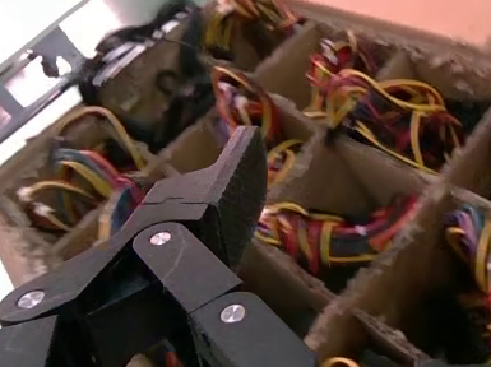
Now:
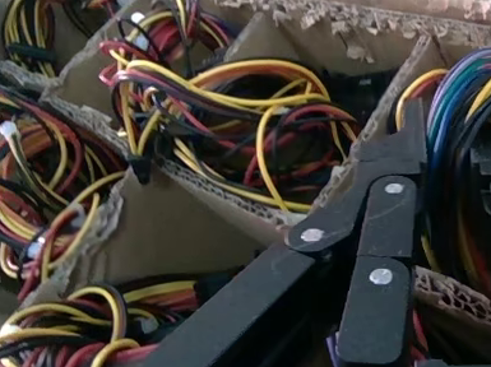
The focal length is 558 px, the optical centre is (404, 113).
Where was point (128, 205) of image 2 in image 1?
[314, 158]
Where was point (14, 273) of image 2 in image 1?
hidden
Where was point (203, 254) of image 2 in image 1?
[344, 201]
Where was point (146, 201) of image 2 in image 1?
[325, 158]
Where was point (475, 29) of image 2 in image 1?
out of view
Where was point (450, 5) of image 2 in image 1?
out of view
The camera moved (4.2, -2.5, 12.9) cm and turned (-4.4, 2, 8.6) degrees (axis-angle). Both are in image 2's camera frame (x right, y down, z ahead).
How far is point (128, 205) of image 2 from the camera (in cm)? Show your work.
Match in image 1: (314, 158)
Lens distortion: small
Corrected for the turn = (314, 158) rotated by (4.4, -2, -8.6) degrees = (299, 130)
Disparity in x = 299 - 128 = 171 px
Pixels from centre = 299 - 404 = -105 px
Depth = (focal length · move right - pixels from centre · move ahead) / disparity = (558 · 4.2 - (-105) · 12.9) / 171 = (2343.6 - (-1354.5)) / 171 = 3698.1 / 171 = 21.6 cm
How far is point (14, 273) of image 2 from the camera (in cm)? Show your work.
Match in image 1: hidden, so can't triangulate
Estimated depth ≈ 20.8 cm
